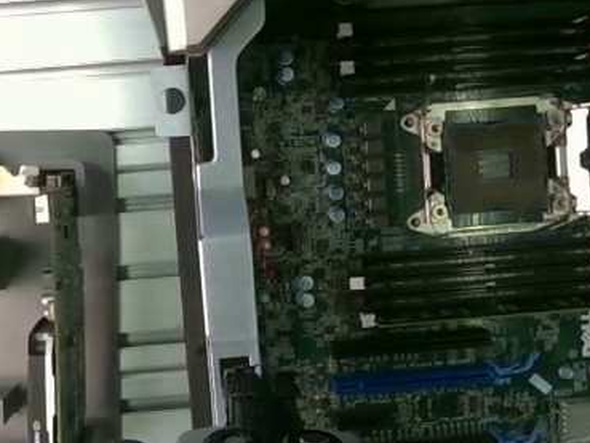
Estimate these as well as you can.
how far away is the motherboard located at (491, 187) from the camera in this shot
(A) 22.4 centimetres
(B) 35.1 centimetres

B

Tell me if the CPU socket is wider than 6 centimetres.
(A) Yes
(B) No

A

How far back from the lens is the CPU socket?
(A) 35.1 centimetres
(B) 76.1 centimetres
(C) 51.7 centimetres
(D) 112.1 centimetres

A

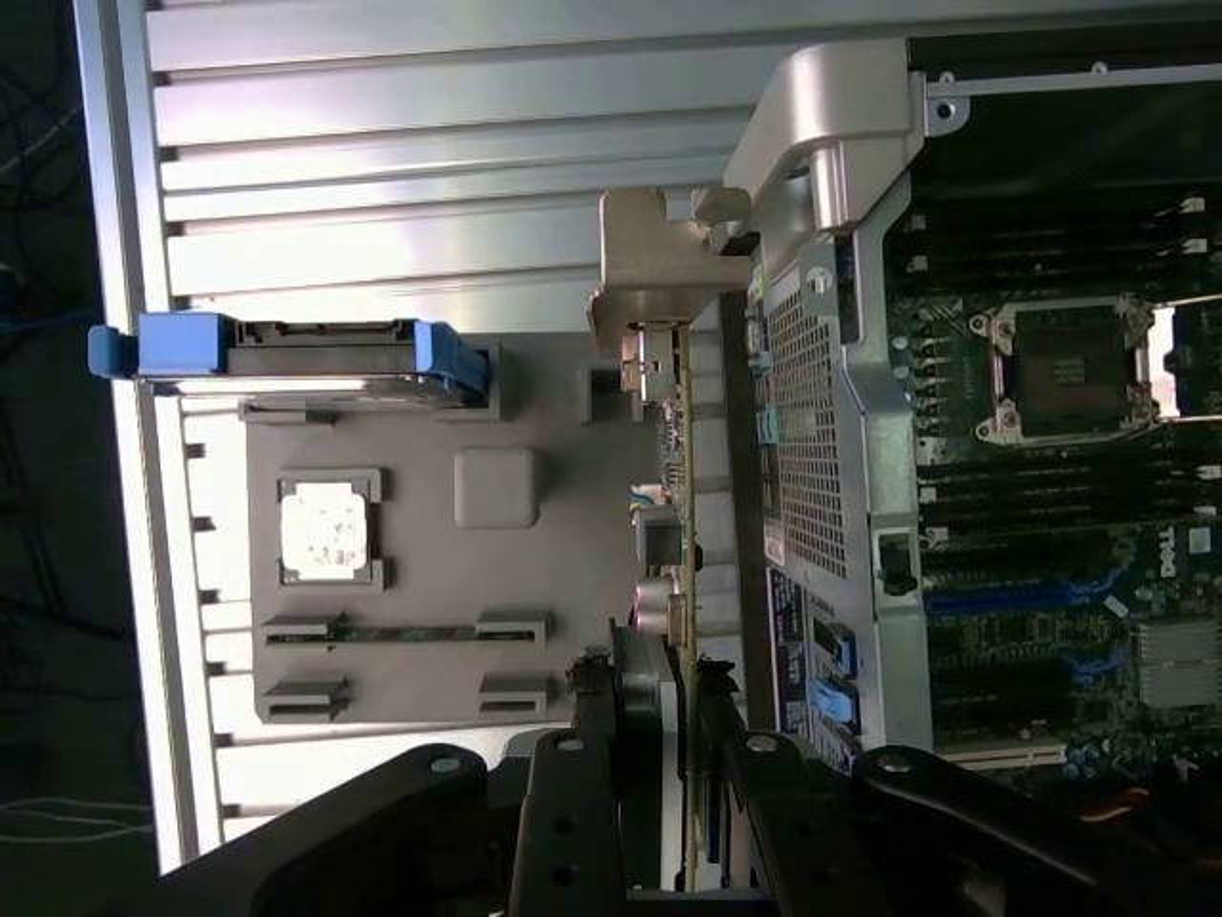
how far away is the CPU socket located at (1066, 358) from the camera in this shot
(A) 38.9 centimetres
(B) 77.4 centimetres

A

